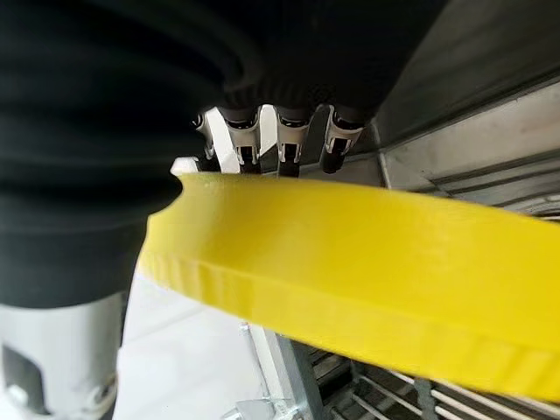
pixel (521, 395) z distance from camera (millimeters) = 72
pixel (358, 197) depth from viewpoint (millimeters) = 77
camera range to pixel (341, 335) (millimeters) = 84
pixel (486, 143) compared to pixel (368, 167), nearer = pixel (486, 143)
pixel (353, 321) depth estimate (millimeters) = 80
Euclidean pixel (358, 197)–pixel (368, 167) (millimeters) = 362
